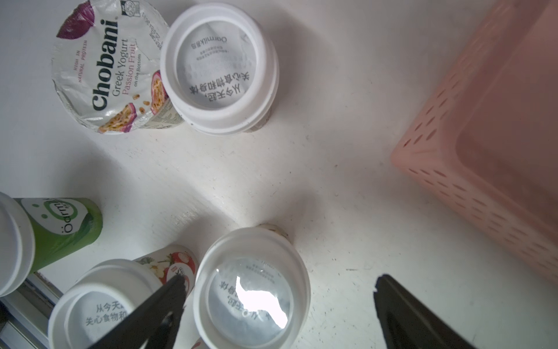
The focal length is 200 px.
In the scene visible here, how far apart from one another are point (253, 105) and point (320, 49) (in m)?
0.111

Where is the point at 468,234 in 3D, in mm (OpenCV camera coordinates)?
(171, 52, 176)

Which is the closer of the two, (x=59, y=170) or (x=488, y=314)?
(x=488, y=314)

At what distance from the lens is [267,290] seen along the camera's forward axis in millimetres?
116

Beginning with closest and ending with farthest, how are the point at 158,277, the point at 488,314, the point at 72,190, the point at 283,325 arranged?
the point at 283,325 → the point at 158,277 → the point at 488,314 → the point at 72,190

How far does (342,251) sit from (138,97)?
0.205 meters

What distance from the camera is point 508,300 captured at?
0.174m

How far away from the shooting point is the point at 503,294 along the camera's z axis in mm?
174

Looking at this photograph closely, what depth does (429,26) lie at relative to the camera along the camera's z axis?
17.6cm

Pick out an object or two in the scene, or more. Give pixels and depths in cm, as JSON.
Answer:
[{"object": "Chobani cup", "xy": [108, 69], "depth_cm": 14.3}]

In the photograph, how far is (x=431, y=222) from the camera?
0.178 metres

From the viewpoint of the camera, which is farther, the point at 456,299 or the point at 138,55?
the point at 456,299

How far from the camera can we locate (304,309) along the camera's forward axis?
11.5cm

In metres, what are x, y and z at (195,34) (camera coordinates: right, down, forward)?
(-0.050, -0.078, 0.117)

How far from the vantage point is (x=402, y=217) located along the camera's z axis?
179mm

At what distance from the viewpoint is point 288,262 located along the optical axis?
113 mm

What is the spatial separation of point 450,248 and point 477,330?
0.238 feet

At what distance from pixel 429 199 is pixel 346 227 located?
3.06 inches
